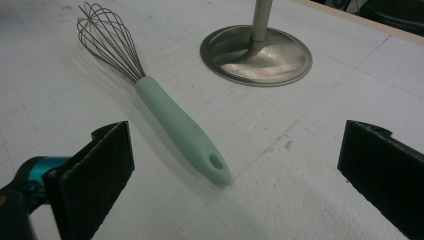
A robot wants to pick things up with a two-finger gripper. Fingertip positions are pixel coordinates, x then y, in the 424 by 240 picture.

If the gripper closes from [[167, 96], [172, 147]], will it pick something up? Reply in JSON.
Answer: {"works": false, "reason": "too_narrow"}

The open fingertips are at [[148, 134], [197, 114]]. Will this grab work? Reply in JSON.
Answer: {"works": true}

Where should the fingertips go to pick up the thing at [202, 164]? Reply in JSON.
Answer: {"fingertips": [[153, 138], [196, 116]]}

